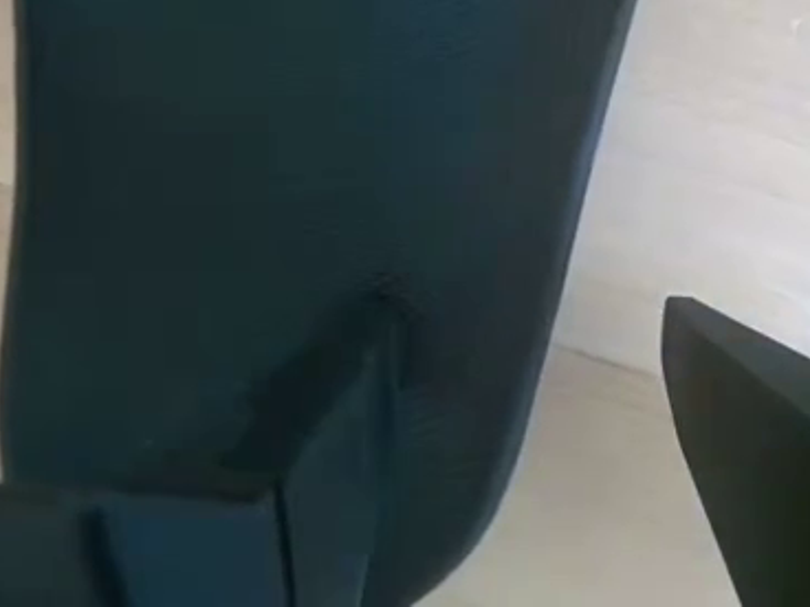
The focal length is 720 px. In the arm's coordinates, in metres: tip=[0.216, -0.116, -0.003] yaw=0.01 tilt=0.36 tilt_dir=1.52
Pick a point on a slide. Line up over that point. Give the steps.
Slide: pixel (282, 146)
Where the gripper would land: (539, 323)
Offset right in the image: about -0.042 m
Offset up in the image: about 0.029 m
Image right, in the arm's axes = (cos(yaw), sin(yaw)) = (cos(0.01), sin(0.01)) = (1.000, 0.010)
Image up, in the arm's axes = (-sin(yaw), cos(yaw)) = (-0.010, 1.000)
Move = offset right * image right + offset up * image up = -0.042 * (1.000, 0.010) + 0.029 * (-0.010, 1.000) = (-0.042, 0.029) m
Target = tip + move = (0.216, -0.116) + (-0.042, 0.029) = (0.174, -0.087) m
Distance to move = sqrt((-0.042)^2 + 0.029^2) = 0.051 m
Lined up before moving (within 0.02 m)? 0.051 >= 0.02, so no
